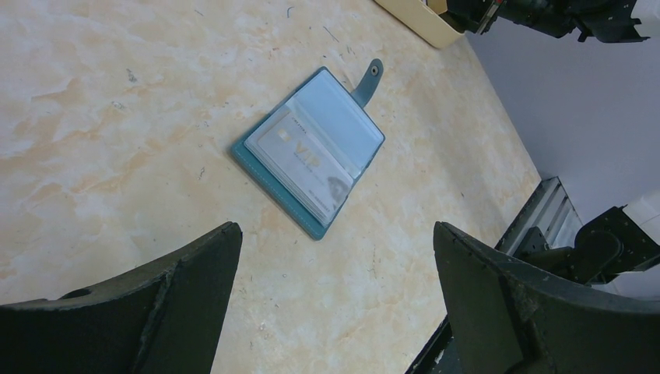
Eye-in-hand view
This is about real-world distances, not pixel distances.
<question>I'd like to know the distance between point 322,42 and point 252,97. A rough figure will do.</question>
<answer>5 inches</answer>
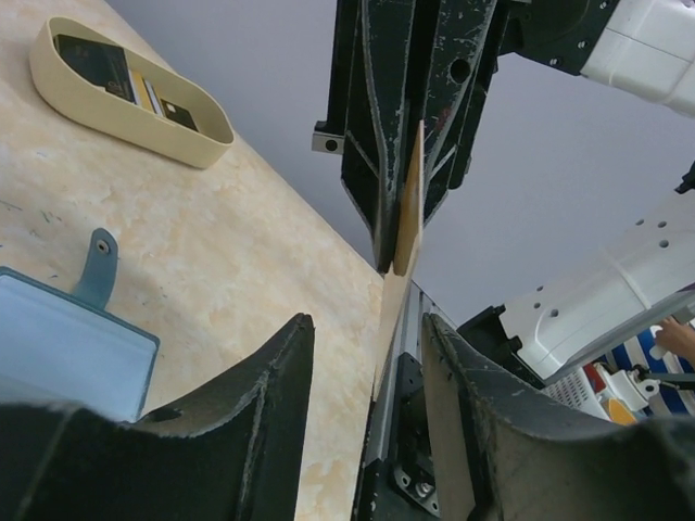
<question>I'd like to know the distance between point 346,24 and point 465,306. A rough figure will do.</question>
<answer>26 inches</answer>
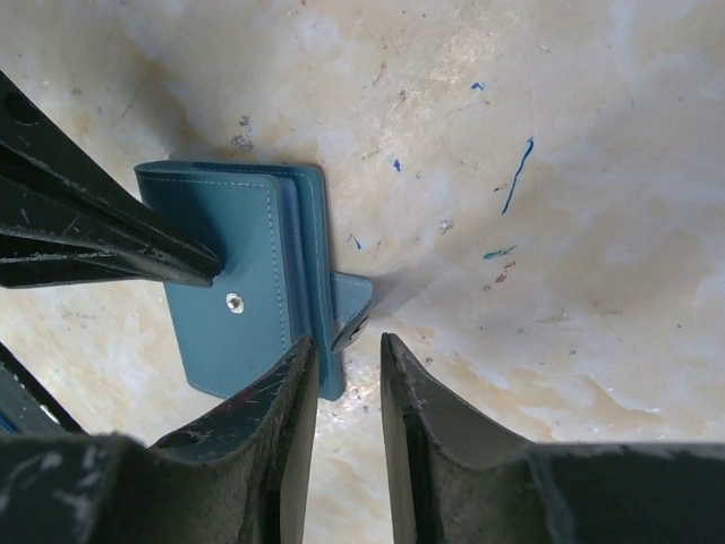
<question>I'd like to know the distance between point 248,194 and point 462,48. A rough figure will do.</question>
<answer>3 inches</answer>
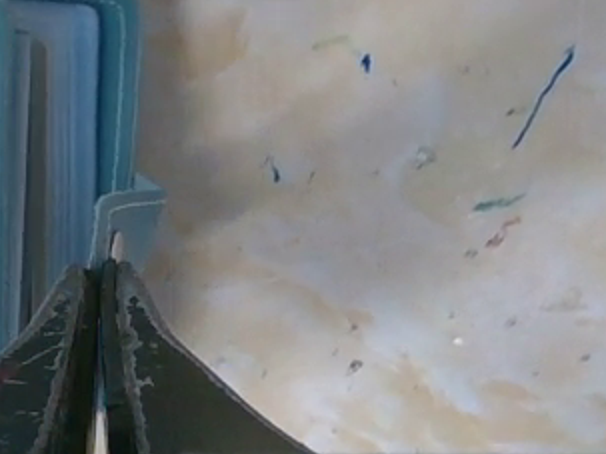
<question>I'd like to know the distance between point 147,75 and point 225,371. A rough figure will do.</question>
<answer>3 inches</answer>
